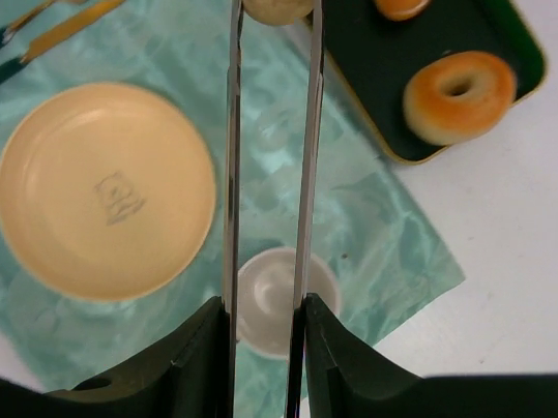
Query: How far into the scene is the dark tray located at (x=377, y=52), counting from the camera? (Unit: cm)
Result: 39.6 centimeters
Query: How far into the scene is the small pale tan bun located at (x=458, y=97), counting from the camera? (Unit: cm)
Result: 35.0 centimeters
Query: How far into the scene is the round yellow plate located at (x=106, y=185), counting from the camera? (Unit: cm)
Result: 38.8 centimeters
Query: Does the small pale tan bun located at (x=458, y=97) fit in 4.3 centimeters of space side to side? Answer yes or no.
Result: no
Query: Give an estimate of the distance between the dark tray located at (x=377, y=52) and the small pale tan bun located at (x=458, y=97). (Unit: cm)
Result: 9.7 centimeters
